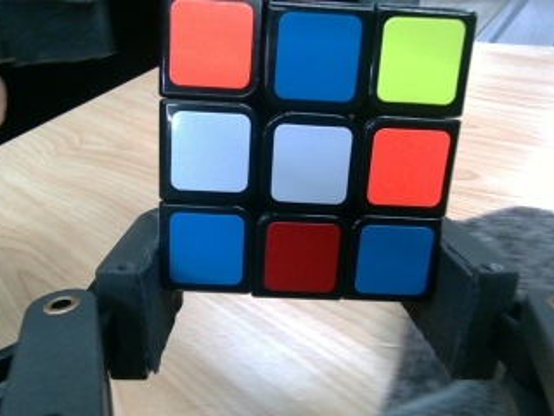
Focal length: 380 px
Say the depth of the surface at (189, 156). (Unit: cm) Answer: About 7.0 cm.
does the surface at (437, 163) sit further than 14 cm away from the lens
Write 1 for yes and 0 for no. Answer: 0
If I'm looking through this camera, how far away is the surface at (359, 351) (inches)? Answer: Estimated at 6.7 in.
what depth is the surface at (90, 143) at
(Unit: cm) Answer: The surface at (90, 143) sits about 36.0 cm away.
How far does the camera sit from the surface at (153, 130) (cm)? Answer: The depth is 36.1 cm.
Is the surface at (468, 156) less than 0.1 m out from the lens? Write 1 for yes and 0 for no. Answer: 0
